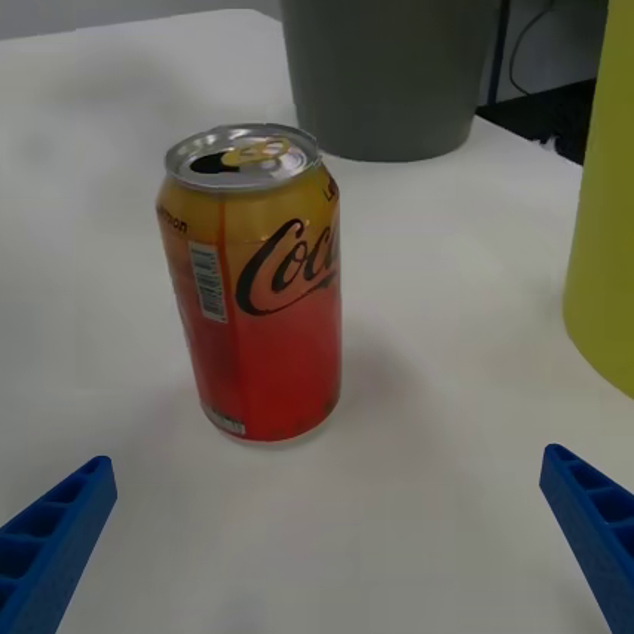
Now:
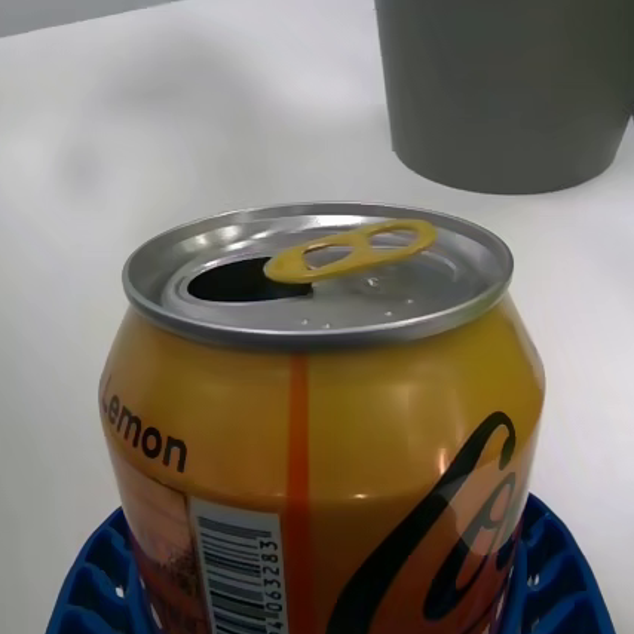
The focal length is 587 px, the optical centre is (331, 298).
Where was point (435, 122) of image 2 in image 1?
[328, 106]
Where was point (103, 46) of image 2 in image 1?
[47, 57]
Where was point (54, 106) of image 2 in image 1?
[6, 100]
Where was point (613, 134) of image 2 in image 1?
[462, 117]
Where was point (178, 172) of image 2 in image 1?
[121, 149]
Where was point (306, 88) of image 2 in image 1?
[229, 91]
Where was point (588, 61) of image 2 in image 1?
[434, 58]
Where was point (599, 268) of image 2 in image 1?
[446, 205]
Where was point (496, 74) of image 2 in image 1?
[369, 66]
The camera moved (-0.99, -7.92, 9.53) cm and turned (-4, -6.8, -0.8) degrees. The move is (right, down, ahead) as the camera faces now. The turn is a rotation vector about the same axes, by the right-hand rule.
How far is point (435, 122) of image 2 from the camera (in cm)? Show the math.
Match in image 1: (328, 106)
Lens distortion: small
With the camera's turn undone = (328, 106) rotated by (4, 6.8, 0.8) degrees = (402, 58)
Parallax in y = 58 - 122 = -64 px
Pixels from centre = 58 - 298 = -240 px
Depth = (focal length * move down - pixels from centre * move ahead) / parallax = (587 * (-7.92) - (-240) * 9.53) / (-64) = (-4649.04 - (-2287.2)) / (-64) = -2361.84 / (-64) = 36.9 cm
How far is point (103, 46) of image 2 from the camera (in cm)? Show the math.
Match in image 1: (47, 57)
Lens distortion: small
With the camera's turn undone = (47, 57) rotated by (4, 6.8, 0.8) degrees = (125, 17)
Parallax in y = 17 - 46 = -29 px
Pixels from centre = 17 - 298 = -281 px
Depth = (focal length * move down - pixels from centre * move ahead) / parallax = (587 * (-7.92) - (-281) * 9.53) / (-29) = (-4649.04 - (-2677.93)) / (-29) = -1971.11 / (-29) = 68.0 cm
